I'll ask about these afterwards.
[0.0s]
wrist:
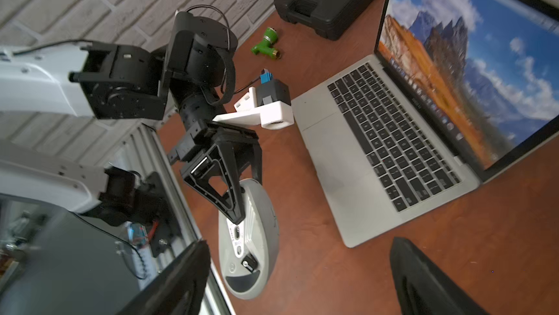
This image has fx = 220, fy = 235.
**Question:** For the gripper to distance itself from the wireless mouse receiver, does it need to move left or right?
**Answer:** right

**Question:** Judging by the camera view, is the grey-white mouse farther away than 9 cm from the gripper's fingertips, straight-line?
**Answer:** yep

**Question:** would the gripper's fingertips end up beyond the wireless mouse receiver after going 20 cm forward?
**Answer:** yep

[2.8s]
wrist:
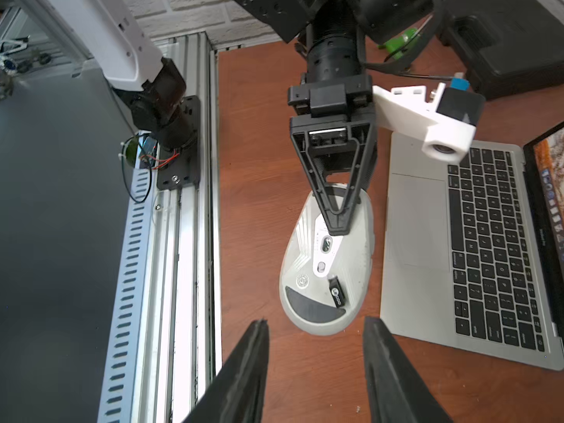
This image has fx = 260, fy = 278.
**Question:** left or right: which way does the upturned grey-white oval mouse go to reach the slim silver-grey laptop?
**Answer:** right

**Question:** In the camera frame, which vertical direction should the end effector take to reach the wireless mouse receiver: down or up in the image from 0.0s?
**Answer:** down

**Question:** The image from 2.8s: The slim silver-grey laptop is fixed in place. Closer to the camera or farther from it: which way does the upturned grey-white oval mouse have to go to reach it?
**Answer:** farther

